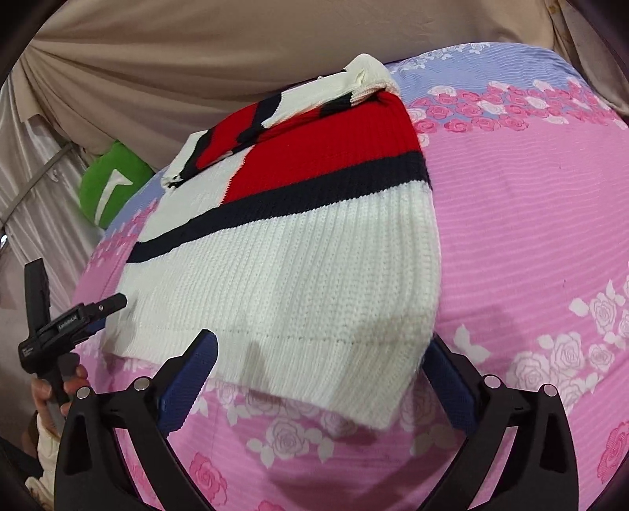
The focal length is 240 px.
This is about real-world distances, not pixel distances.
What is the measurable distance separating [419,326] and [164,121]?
765 mm

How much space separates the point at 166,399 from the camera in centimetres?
6.1

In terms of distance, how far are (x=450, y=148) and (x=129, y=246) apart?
1.780 ft

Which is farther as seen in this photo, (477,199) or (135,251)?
(135,251)

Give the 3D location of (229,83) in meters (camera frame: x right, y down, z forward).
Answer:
(-0.198, -0.417, 0.420)

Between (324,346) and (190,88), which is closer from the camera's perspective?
(324,346)

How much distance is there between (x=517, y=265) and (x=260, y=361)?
15.9 cm

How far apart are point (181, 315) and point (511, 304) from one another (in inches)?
9.27

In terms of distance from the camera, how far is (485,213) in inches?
4.94

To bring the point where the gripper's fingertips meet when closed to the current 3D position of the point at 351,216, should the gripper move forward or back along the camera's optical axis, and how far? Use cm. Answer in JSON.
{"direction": "forward", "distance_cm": 2.9}

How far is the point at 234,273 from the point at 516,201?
213 millimetres

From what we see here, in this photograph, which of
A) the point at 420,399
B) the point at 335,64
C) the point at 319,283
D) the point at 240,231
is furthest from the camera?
the point at 335,64

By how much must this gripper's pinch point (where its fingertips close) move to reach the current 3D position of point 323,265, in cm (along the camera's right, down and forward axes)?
(0.4, -3.5, 1.9)

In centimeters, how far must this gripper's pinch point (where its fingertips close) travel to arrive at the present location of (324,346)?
1.1

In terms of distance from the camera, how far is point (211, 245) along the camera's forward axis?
8.44 inches

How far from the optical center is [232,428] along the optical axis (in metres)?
0.12

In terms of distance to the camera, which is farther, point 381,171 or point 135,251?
point 135,251

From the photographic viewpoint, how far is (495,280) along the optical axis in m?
0.10

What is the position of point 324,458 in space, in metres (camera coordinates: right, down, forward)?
(0.005, 0.098, 0.093)

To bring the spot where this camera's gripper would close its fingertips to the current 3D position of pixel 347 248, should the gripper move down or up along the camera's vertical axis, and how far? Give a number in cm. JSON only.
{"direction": "up", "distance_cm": 4.6}

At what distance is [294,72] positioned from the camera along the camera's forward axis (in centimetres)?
40.1

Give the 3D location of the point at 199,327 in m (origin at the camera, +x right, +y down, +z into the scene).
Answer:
(-0.088, 0.048, 0.166)

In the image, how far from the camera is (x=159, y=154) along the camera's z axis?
61.5 cm

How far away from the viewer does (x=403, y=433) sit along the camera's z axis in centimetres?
8.6

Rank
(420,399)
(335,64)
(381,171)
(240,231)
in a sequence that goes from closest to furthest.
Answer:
(420,399), (381,171), (240,231), (335,64)

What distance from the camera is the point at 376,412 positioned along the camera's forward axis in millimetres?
96

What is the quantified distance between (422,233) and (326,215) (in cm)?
7.1
